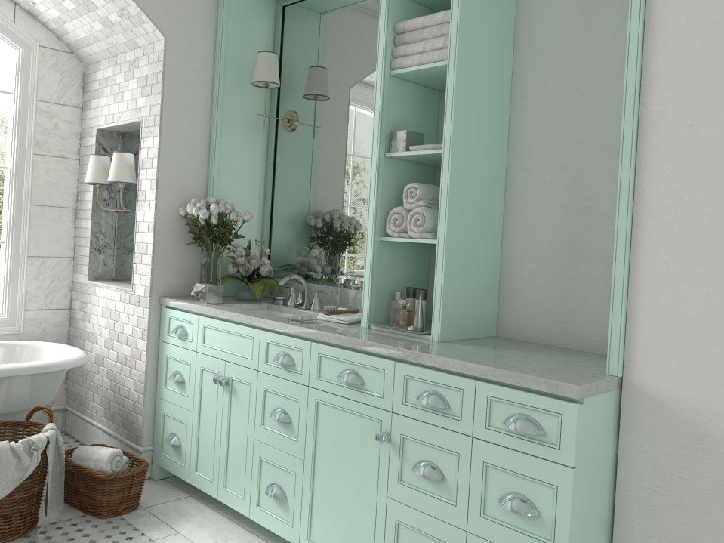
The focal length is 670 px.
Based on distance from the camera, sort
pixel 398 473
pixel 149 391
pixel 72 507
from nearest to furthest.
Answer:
pixel 398 473
pixel 72 507
pixel 149 391

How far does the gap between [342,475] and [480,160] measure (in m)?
1.56

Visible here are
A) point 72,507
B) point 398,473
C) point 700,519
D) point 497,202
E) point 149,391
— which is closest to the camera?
point 700,519

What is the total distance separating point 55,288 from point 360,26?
2.91 metres

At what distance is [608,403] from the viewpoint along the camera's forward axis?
2.37m

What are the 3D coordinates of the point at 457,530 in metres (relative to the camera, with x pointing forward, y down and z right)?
(2.55, 0.97, 0.36)

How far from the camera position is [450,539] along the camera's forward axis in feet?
8.46

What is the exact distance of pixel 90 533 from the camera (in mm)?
3456

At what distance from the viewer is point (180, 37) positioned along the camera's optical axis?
4.14 meters

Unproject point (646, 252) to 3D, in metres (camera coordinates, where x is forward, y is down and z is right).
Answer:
(2.35, -0.07, 1.00)

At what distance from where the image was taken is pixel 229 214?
4.08m

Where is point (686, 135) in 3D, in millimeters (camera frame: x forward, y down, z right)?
(2253, -461, 1100)

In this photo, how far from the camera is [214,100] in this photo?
4.31 m

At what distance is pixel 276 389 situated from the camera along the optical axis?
3347 mm

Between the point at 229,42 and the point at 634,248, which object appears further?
the point at 229,42

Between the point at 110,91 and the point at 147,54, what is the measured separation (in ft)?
1.79

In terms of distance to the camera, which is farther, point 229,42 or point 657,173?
point 229,42

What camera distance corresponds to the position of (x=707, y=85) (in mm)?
2205

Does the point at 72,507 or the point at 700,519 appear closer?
the point at 700,519

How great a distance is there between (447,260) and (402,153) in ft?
1.95

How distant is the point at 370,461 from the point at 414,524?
1.05 ft

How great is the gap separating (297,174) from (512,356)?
7.21 ft

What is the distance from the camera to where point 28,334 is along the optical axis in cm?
481
